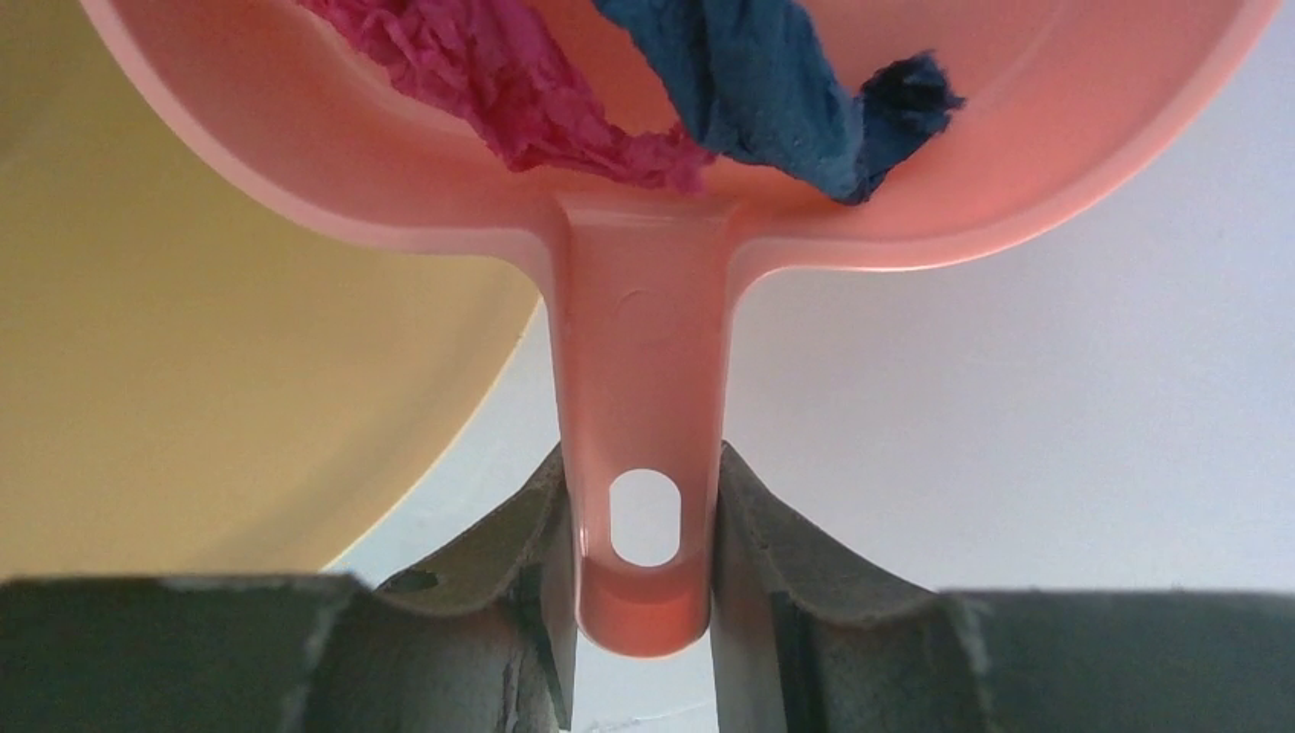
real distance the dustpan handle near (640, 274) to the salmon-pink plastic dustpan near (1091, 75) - 6 centimeters
